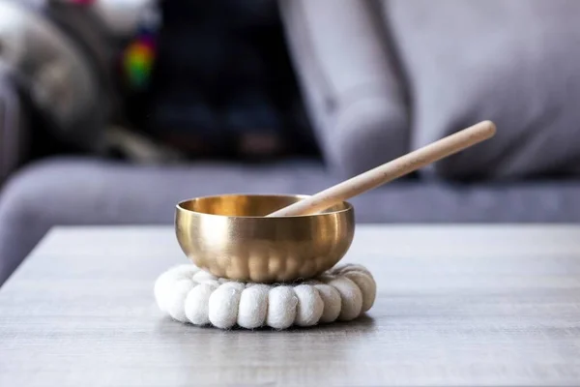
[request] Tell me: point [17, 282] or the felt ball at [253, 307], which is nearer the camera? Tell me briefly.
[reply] That's the felt ball at [253, 307].
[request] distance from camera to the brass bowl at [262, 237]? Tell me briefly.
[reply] Close to 0.79m.
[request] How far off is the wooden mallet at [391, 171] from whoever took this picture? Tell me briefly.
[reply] Roughly 0.82m.
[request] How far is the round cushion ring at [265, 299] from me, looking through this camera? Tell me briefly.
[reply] The depth is 0.78m.
